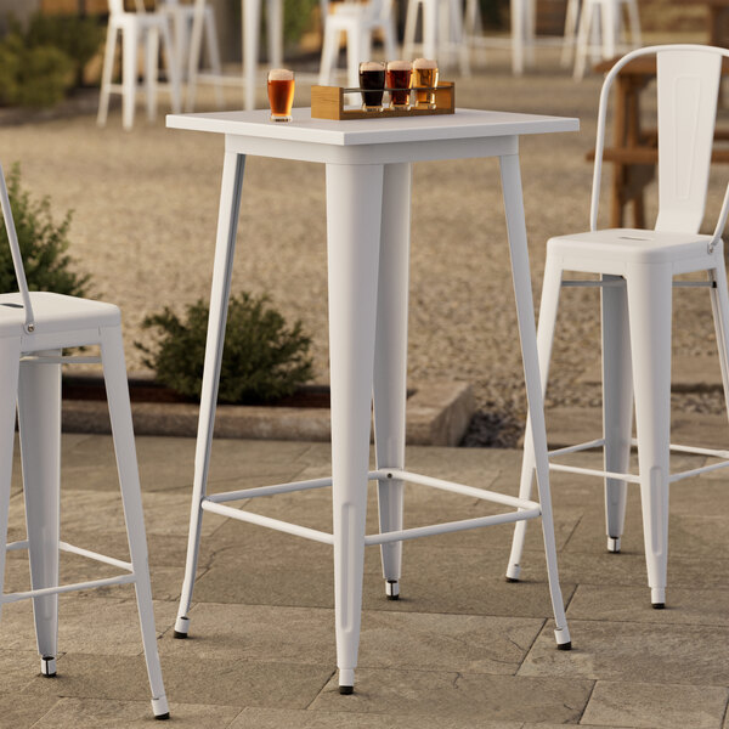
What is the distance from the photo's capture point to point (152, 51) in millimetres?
21633

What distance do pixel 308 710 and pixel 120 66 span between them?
21238 millimetres

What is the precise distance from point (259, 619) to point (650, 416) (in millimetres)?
789

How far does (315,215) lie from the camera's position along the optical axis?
1417cm

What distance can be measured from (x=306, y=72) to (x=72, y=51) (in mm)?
6040

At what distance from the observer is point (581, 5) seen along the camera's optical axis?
39.6 m

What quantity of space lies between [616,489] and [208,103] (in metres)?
17.4

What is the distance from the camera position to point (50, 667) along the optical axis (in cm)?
465

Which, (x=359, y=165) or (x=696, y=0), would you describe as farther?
(x=696, y=0)

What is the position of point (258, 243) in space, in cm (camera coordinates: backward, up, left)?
(-1277, 52, 46)

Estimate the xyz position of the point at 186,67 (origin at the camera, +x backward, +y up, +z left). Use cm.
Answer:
(-2750, 277, 166)

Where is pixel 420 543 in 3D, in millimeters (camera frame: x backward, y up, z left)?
(-5948, -362, -114)

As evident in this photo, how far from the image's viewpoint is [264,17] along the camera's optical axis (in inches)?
1163

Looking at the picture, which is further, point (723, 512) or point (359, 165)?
point (723, 512)

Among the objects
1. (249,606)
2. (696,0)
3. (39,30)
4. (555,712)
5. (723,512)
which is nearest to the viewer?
(555,712)

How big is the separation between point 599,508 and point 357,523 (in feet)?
5.96

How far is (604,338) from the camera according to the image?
5.75m

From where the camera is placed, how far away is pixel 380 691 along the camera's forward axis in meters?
4.55

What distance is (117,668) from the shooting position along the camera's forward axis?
471 cm

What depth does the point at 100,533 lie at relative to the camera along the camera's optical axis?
6.06 meters

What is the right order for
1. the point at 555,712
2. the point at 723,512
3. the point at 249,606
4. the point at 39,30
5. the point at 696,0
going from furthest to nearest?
the point at 39,30 > the point at 696,0 > the point at 723,512 > the point at 249,606 > the point at 555,712

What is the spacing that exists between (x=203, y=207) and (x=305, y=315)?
14.4 feet

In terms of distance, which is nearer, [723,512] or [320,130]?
[320,130]
